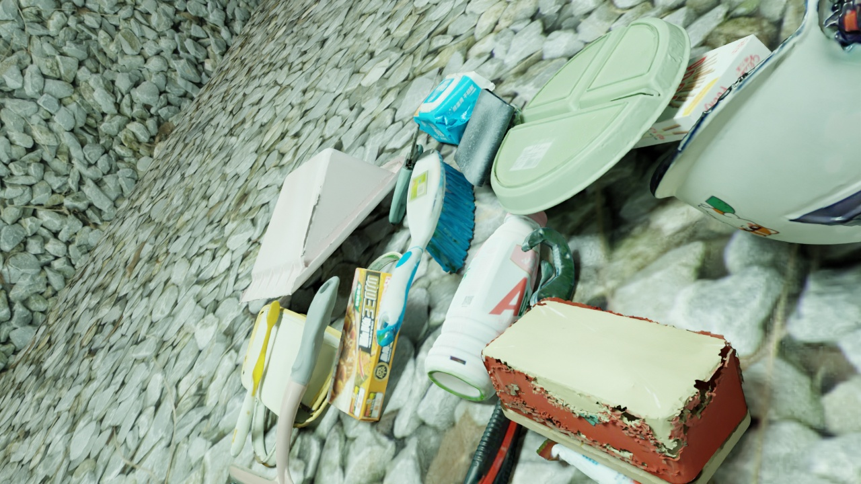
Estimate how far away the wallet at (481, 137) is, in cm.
73.0
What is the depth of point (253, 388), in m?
0.739
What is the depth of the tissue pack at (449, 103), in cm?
84.0
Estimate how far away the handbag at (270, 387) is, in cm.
75.7
